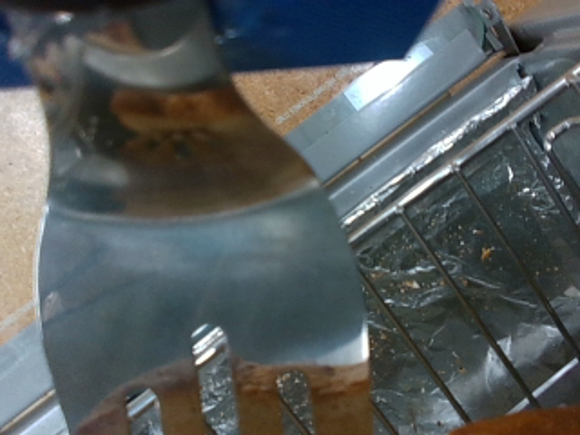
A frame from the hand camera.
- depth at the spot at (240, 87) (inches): 10.3
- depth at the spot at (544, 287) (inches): 9.0
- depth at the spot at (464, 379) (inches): 9.0
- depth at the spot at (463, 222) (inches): 8.5
